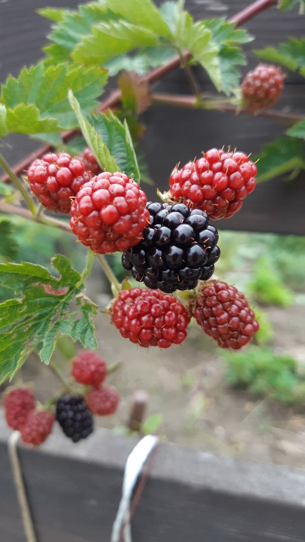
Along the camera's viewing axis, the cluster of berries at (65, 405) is 0.22 metres out.
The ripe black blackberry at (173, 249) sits 0.13 metres from the camera.
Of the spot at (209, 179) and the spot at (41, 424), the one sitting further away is the spot at (41, 424).
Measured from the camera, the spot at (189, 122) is 0.22 metres away.
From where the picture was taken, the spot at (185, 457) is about 0.23 metres away.
